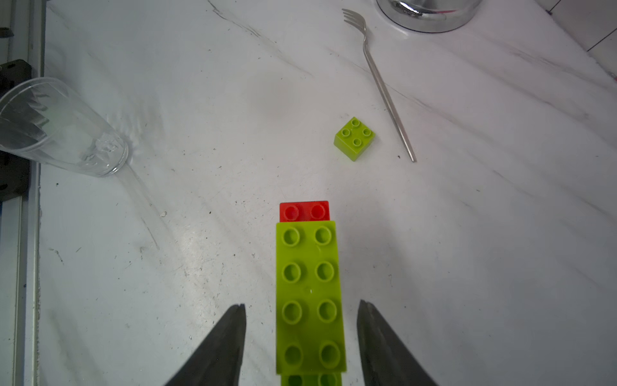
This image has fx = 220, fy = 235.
Looking at the gripper, is the fork at pixel (x=384, y=90) off to its left or its right? Use a full sentence.
=> Relative to the end effector, the fork at pixel (x=384, y=90) falls on the right.
which way in the cam pic up or down so the jaws face the fork at pixel (x=384, y=90)
Use a full sentence.
=> In the camera picture, the jaws need to travel toward the fork at pixel (x=384, y=90) by going up.
